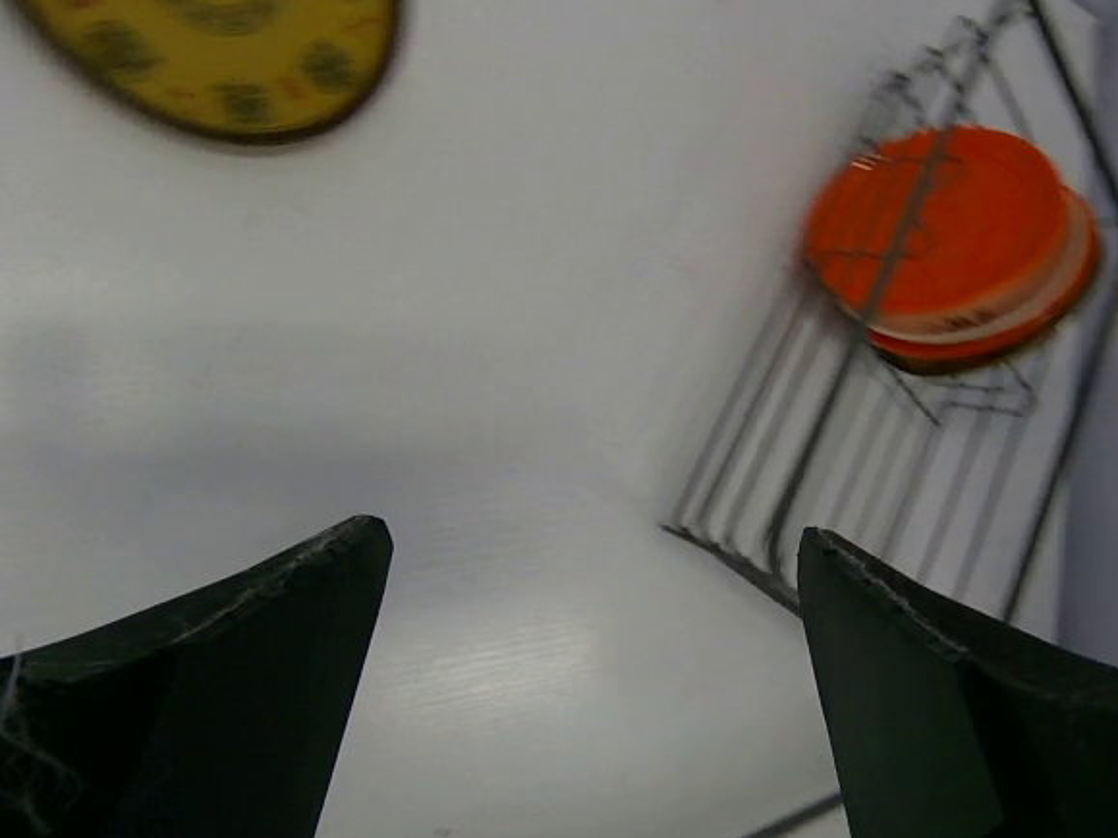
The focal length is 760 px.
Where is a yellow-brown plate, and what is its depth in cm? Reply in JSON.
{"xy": [213, 53], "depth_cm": 28.2}
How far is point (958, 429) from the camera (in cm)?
64.4
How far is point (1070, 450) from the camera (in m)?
0.798
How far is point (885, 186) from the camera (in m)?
0.487
